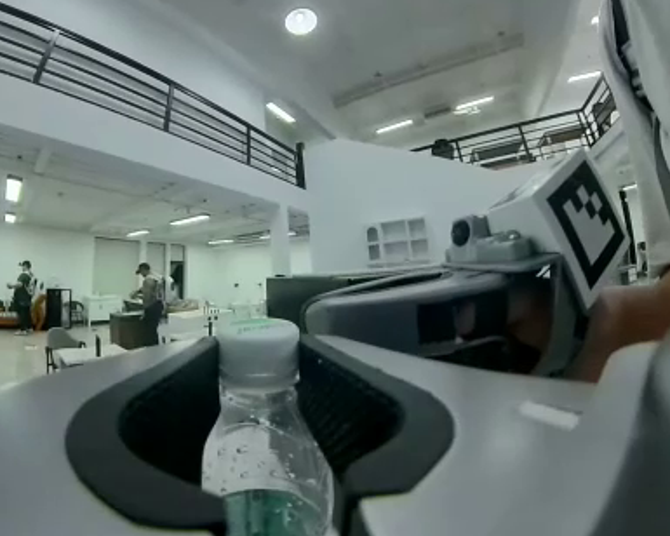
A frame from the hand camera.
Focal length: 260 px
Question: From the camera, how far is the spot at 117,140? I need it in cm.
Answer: 164.9 centimetres

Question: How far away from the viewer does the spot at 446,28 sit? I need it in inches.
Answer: 157.4 inches

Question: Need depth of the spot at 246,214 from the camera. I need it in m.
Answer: 4.714 metres

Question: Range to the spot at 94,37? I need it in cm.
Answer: 129.9 centimetres

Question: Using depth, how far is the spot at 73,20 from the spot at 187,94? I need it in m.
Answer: 1.681 metres

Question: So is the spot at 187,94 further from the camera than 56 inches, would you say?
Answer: Yes

